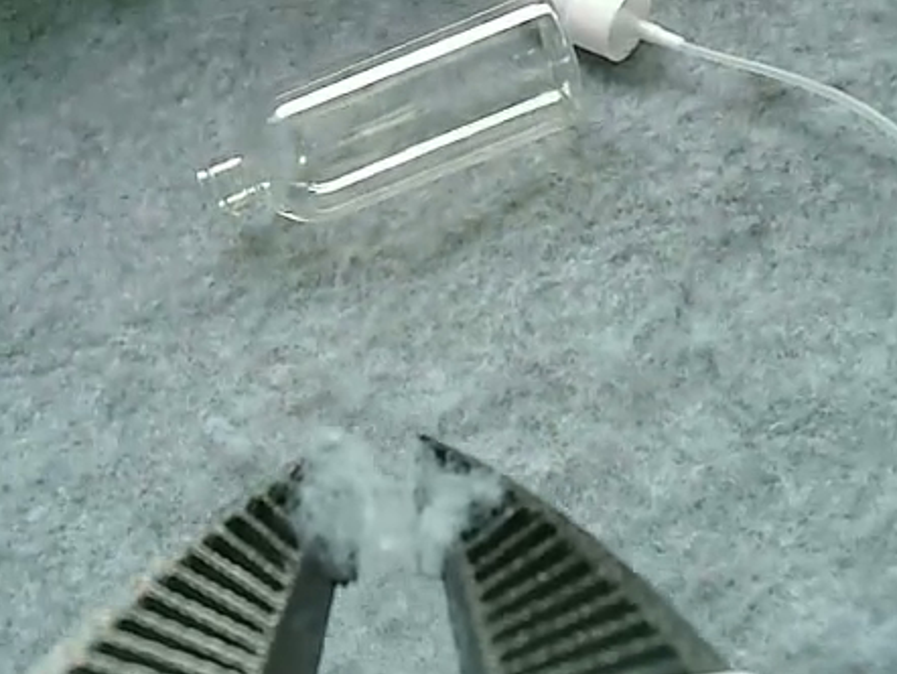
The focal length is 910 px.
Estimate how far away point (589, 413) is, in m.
0.233
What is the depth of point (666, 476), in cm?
22.2
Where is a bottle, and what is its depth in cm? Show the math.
Pixel: (475, 90)
Edges: (223, 210), (573, 49)
Size in pixels = √((573 − 223)² + (210 − 49)²) = 385 px
True size ≈ 12.0 cm
Depth = focal length × true size ÷ size in pixels = 910 × 12.0 ÷ 385 = 28.4 cm
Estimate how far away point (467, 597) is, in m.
0.101
